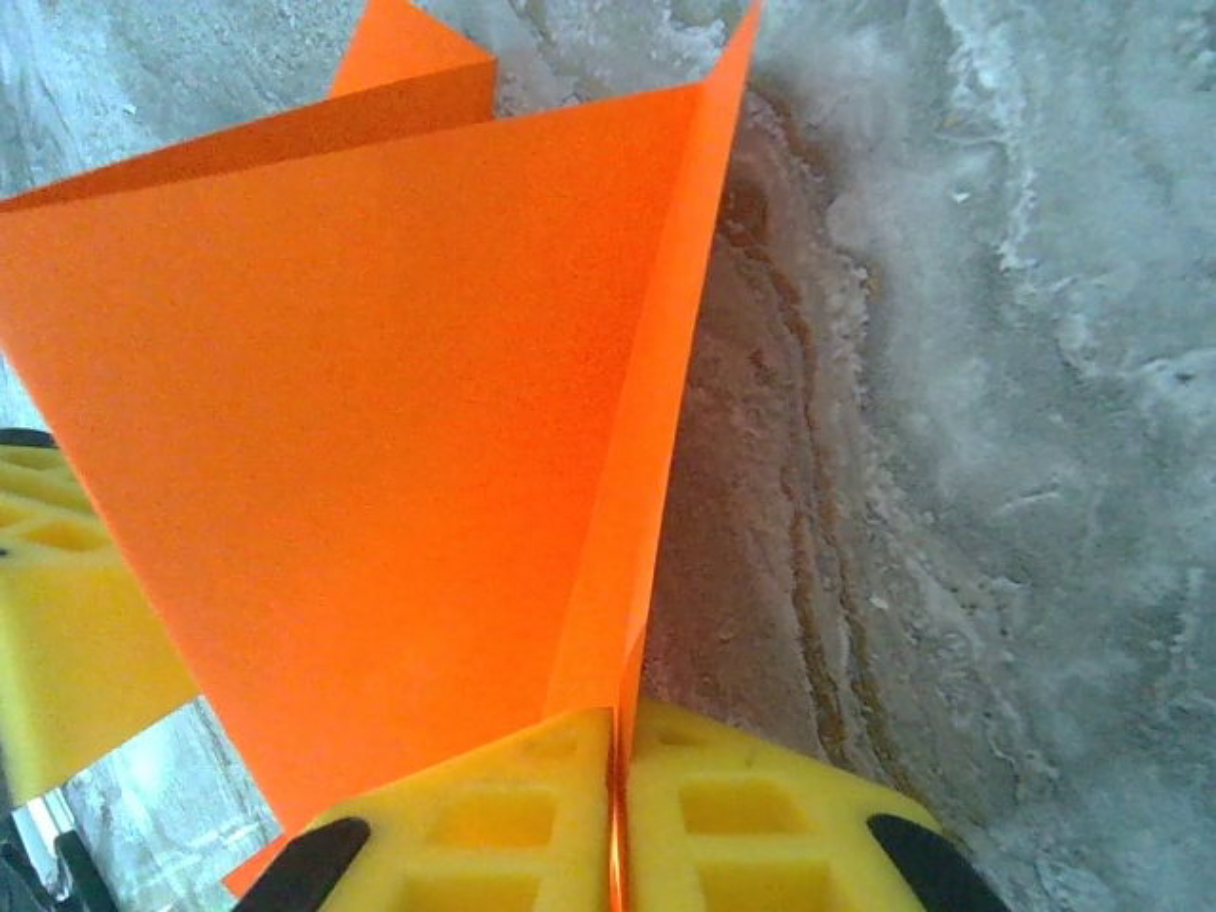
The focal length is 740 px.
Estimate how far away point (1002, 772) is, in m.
0.079
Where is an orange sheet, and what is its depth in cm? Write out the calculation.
Location: (348, 350)
Opposite edges: (41, 407), (675, 424)
Size in the image = √((675 − 41)² + (424 − 407)²) = 634 px
Real size ≈ 8.3 cm
Distance from the camera = focal length × real size / size in the image = 740 × 8.3 / 634 = 9.7 cm
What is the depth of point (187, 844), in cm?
28.0
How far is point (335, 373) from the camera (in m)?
0.099
